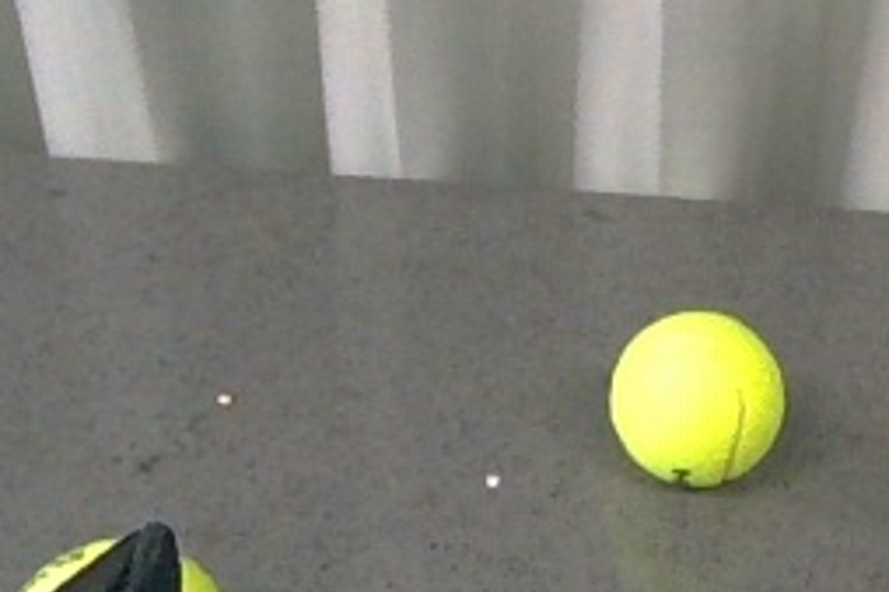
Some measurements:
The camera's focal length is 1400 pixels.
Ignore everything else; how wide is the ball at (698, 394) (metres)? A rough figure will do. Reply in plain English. The real-world width of the ball at (698, 394) is close to 0.07 m.
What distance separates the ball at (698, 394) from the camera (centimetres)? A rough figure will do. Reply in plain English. The depth of the ball at (698, 394) is 52 cm.
